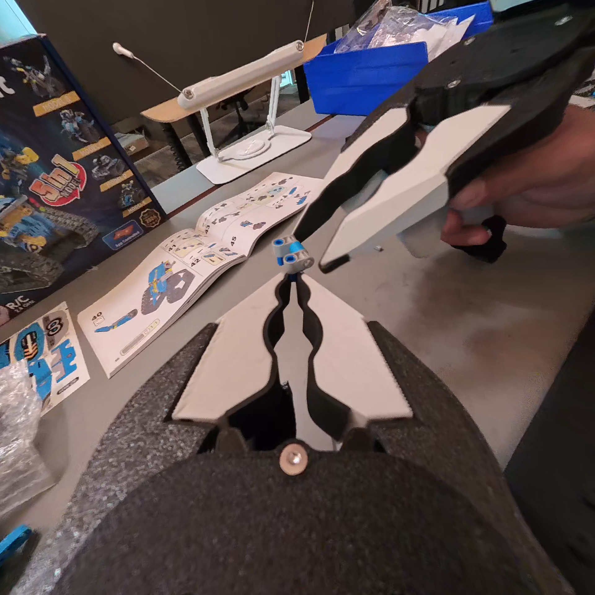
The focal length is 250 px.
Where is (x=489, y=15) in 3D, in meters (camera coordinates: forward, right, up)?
(0.436, 0.335, 0.492)

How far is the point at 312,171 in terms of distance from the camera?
41.4cm

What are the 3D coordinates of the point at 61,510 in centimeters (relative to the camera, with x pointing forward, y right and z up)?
(17.6, -16.7, -15.0)

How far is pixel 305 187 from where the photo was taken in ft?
1.249

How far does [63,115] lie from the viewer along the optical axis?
0.282 meters

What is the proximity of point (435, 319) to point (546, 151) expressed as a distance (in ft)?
0.390

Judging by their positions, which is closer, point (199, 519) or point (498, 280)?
point (199, 519)

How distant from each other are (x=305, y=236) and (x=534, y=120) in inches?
4.20

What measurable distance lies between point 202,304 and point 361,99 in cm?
50.8

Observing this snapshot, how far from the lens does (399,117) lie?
14.4cm

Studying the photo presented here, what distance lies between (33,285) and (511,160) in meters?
0.520

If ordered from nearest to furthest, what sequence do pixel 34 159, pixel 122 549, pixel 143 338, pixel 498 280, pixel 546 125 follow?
pixel 122 549 → pixel 546 125 → pixel 498 280 → pixel 143 338 → pixel 34 159

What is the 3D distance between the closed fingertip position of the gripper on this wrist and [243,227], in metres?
0.202

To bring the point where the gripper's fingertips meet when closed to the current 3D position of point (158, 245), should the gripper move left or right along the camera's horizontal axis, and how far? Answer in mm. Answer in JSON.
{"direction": "left", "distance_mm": 211}

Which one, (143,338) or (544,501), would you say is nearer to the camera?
(544,501)

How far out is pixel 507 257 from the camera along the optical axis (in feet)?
0.722

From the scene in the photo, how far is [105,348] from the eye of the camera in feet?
0.866

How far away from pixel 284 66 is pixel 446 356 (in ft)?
1.575

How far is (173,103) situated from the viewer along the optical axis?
1.177ft

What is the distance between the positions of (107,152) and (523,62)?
0.418 m

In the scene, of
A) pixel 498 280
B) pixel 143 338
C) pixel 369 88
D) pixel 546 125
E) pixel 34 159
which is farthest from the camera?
pixel 369 88

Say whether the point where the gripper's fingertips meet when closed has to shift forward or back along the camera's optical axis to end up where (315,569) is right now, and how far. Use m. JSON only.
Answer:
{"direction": "back", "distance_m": 0.114}

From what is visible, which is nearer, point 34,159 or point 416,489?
point 416,489

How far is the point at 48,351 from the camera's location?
286 millimetres

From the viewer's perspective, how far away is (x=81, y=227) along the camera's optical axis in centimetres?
34.6

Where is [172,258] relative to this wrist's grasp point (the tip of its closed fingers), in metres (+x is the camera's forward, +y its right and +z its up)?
(0.165, -0.160, 0.035)

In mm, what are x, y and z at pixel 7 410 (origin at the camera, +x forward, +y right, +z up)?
(204, -237, -92)
